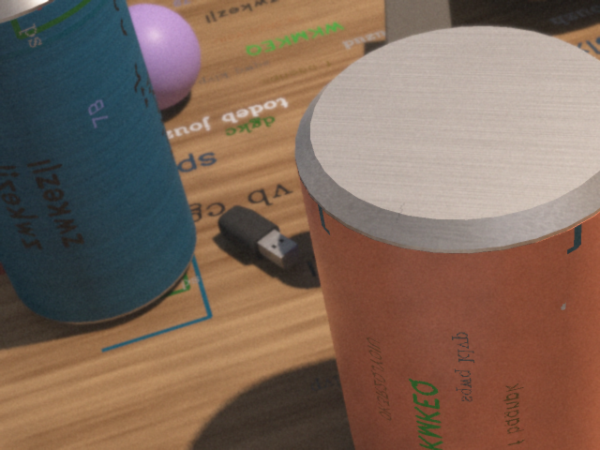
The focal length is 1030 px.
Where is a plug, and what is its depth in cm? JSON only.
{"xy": [258, 236], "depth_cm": 34.8}
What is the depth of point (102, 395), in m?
0.322
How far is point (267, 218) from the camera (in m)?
0.370
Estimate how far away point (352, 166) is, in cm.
21.2
